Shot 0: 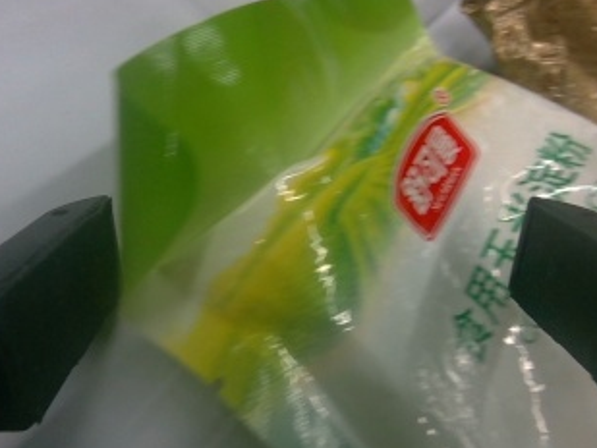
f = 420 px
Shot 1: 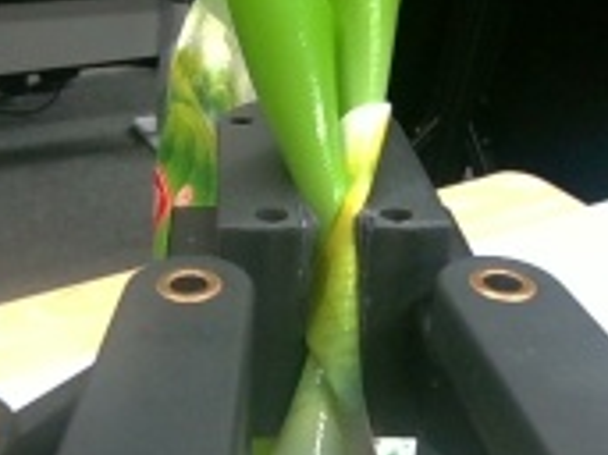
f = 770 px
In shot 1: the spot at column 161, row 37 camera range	70 in
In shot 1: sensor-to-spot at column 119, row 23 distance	68 in
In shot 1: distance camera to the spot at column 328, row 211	4 in
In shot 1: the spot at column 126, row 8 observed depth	67 in
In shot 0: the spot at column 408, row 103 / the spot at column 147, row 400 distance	4 in
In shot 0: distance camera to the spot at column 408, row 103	4 in
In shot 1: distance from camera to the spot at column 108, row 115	81 in
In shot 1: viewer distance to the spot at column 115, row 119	80 in
